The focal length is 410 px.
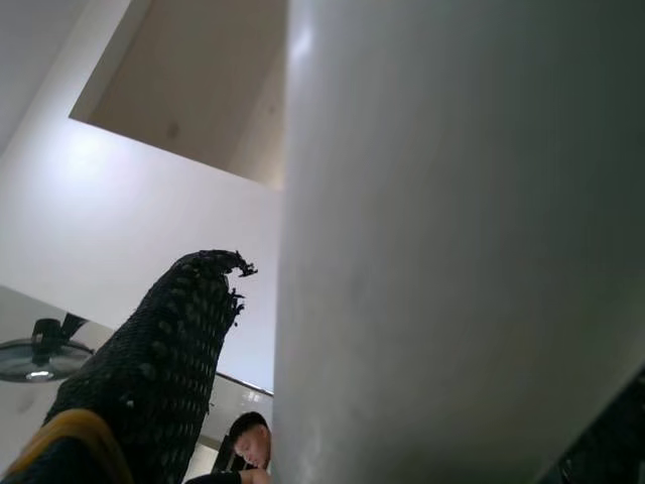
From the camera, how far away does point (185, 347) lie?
6.8cm

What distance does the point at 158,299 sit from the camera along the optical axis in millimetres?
72

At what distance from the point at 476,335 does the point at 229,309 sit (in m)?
0.053

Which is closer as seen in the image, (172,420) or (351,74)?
(172,420)

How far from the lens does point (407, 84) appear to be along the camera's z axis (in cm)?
6.3

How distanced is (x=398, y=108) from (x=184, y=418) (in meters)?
0.060

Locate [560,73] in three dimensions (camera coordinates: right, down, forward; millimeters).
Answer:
(27, -19, 46)

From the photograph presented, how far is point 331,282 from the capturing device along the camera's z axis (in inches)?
2.59

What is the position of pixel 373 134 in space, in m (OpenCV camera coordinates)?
(0.009, -0.018, 0.070)

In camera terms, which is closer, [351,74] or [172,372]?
[172,372]

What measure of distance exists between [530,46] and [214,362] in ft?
0.231

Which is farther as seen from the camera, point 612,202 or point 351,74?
point 351,74

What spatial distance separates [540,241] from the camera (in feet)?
0.155

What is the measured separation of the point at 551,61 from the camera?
0.047 m

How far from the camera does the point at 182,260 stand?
0.284 feet

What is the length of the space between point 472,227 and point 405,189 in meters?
0.013

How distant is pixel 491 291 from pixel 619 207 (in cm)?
1.6

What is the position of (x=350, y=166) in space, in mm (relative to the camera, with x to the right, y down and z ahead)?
(5, -13, 73)

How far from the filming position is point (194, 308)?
7.4 centimetres

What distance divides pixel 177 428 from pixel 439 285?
0.146 feet

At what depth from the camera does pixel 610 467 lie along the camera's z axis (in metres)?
0.064
